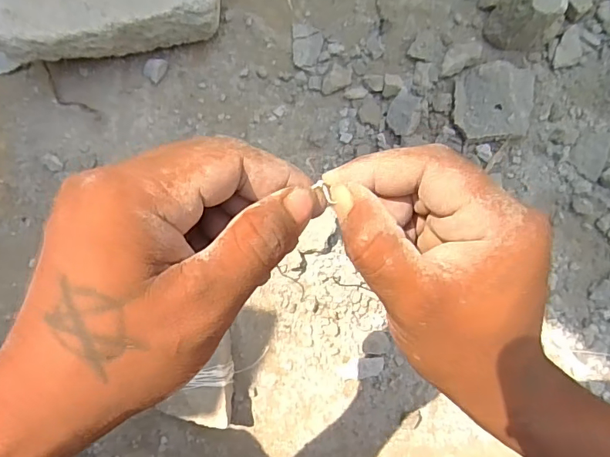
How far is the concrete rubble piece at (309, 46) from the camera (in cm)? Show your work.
Endpoints: (306, 23), (306, 69)
True span ≈ 5.0 cm
Span in the image = 69 - 23 = 46 px
Focal length ≈ 470 px
Distance = focal length * true span / span in the image = 470 * 5.0 / 46 = 51.1 cm
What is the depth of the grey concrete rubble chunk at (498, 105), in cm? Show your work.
Endpoints: (453, 100), (533, 100)
True span ≈ 8.8 cm
Span in the image = 533 - 453 = 80 px
Distance = focal length * true span / span in the image = 470 * 8.8 / 80 = 51.7 cm
